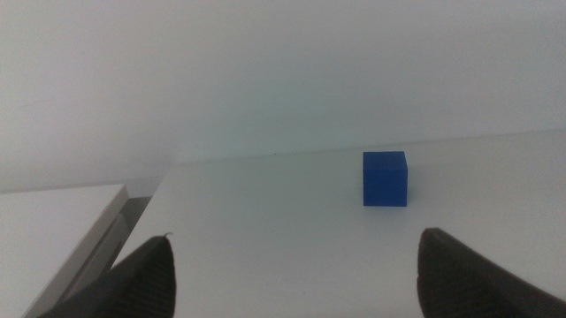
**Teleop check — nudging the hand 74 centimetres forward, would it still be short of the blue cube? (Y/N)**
N

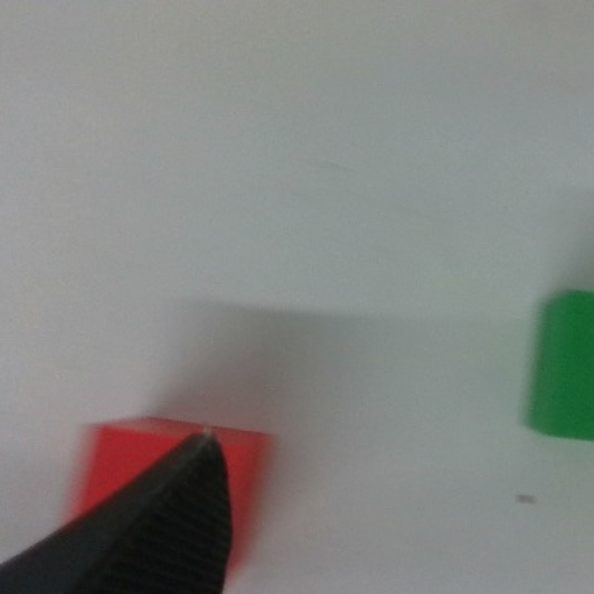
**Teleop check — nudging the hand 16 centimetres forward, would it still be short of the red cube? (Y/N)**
N

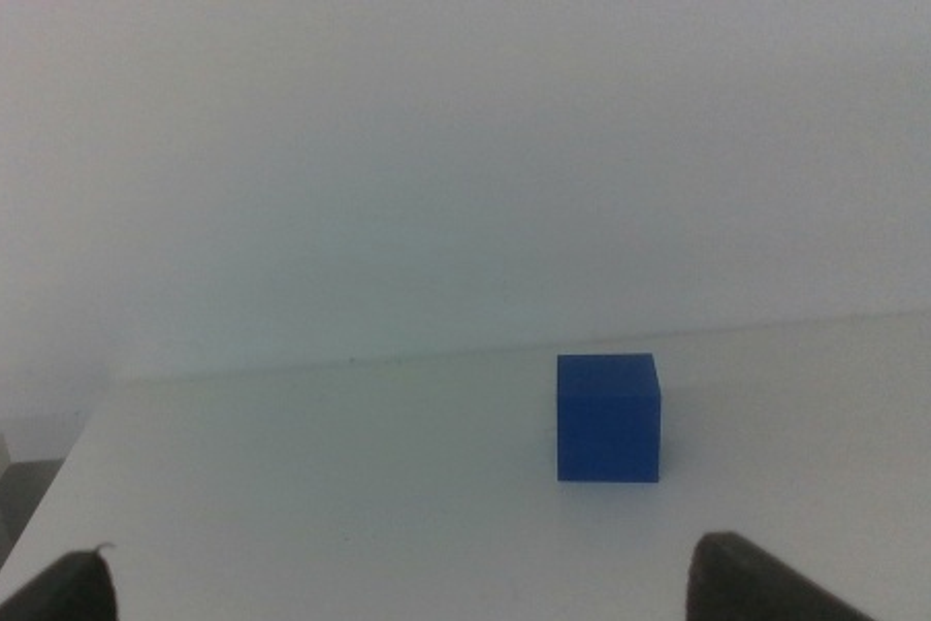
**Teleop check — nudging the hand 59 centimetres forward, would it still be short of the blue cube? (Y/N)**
N

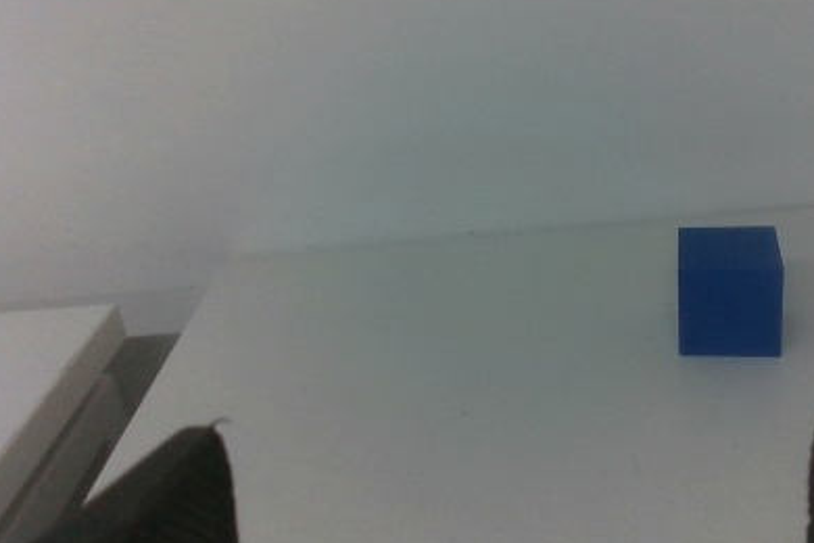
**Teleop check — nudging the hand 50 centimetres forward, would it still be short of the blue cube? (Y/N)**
N

